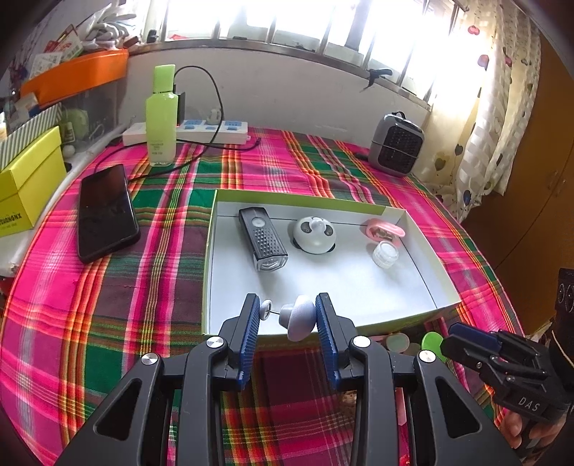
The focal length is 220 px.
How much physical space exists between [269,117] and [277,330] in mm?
551

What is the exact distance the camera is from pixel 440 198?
2.094ft

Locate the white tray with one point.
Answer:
[358, 322]

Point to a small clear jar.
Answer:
[384, 254]

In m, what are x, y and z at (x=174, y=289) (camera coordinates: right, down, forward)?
(-0.091, 0.037, 0.160)

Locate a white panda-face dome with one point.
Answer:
[314, 236]

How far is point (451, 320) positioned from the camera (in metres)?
0.197

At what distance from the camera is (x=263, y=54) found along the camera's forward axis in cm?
39.7

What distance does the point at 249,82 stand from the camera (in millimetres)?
446

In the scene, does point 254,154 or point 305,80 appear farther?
point 305,80

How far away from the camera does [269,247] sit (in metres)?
0.183

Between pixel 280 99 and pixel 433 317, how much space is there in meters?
0.582

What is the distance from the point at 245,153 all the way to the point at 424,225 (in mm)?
331

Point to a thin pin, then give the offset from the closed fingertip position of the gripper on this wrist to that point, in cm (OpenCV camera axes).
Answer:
(296, 317), offset (0.5, 0.2, -2.3)

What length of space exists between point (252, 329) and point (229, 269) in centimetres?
9.9

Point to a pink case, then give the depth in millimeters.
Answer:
(383, 229), 243 millimeters

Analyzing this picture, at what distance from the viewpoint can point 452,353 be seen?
0.387 ft

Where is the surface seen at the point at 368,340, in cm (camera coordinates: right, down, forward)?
(3.3, 3.8, 7.8)

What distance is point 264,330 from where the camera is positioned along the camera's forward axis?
0.157 m

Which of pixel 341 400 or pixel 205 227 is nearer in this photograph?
pixel 341 400

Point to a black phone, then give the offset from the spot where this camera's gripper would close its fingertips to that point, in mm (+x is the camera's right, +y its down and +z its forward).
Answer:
(105, 211), offset (-202, -71, 53)

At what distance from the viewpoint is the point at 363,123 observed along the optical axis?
22.85 inches

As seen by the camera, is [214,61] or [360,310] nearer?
[360,310]
